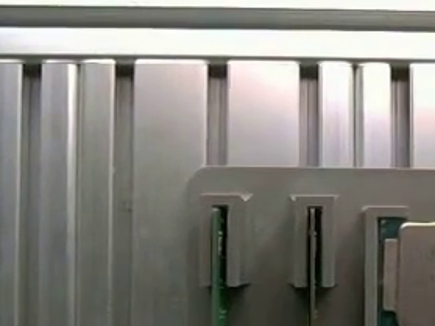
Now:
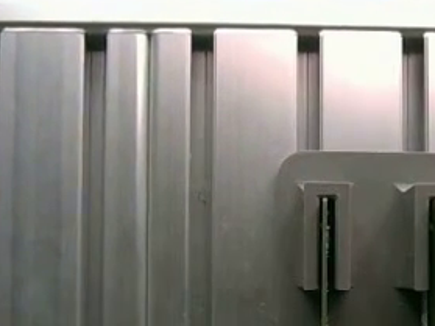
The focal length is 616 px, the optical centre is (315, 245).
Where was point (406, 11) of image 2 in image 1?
[303, 43]
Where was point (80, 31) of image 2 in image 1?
[18, 62]
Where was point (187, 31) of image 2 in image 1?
[112, 62]
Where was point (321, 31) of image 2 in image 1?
[229, 61]
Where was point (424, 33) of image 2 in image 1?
[319, 62]
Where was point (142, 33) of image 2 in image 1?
[72, 63]
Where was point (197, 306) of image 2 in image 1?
[119, 300]
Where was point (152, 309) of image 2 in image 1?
[79, 303]
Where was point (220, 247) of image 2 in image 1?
[138, 249]
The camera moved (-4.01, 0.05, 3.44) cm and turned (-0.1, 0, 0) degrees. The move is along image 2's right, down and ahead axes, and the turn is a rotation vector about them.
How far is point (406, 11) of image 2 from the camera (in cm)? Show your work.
In image 1: (303, 43)
Lens distortion: small
Without the rotation = (303, 43) rotated by (0.1, 0, 0) degrees = (303, 42)
Parallax in x = 303 − 406 = -103 px
Pixels from centre = 303 − 315 = -12 px
Depth = (focal length × move right − pixels from centre × move ahead) / parallax = (616 × (-4.01) − (-12) × 3.44) / (-103) = (-2470.16 − (-41.28)) / (-103) = -2428.88 / (-103) = 23.6 cm
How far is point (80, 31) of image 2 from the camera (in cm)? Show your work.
In image 1: (18, 62)
Lens distortion: small
Without the rotation = (18, 62) rotated by (0.1, 0, 0) degrees = (18, 61)
Parallax in x = 18 − 80 = -62 px
Pixels from centre = 18 − 315 = -297 px
Depth = (focal length × move right − pixels from centre × move ahead) / parallax = (616 × (-4.01) − (-297) × 3.44) / (-62) = (-2470.16 − (-1021.68)) / (-62) = -1448.48 / (-62) = 23.4 cm
